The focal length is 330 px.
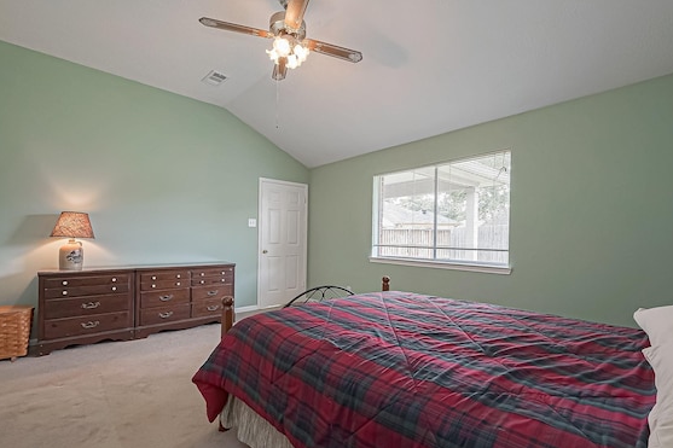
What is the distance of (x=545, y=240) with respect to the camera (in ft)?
10.3

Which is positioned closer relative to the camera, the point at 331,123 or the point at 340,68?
the point at 340,68

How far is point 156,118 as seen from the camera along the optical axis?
14.3 feet

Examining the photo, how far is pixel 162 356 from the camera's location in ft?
10.5

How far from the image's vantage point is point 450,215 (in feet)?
13.3

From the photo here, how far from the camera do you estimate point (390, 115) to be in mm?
3989

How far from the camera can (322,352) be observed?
55.6 inches

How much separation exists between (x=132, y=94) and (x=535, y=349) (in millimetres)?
4852

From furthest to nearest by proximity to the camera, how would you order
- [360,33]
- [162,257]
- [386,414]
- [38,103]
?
1. [162,257]
2. [38,103]
3. [360,33]
4. [386,414]

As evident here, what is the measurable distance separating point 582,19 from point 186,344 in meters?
4.49

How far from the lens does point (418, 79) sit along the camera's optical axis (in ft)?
11.0

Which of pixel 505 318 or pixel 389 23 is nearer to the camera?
pixel 505 318

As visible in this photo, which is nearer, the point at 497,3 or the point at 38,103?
the point at 497,3

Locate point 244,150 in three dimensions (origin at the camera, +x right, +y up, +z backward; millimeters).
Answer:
(-1400, 1117, -5166)

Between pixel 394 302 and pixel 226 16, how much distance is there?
2.82 meters

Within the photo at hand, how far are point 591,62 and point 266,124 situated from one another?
389 cm

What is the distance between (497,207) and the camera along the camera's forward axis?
3.58 meters

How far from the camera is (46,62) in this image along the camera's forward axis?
12.0 feet

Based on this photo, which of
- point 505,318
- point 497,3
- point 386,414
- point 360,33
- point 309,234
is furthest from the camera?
point 309,234

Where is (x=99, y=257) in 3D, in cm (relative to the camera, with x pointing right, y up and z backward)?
(-274, -40, -390)

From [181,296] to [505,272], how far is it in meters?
3.71

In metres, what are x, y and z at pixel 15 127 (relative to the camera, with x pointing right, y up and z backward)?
(-3.27, 0.98, -3.50)

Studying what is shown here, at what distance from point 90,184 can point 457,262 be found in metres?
4.33
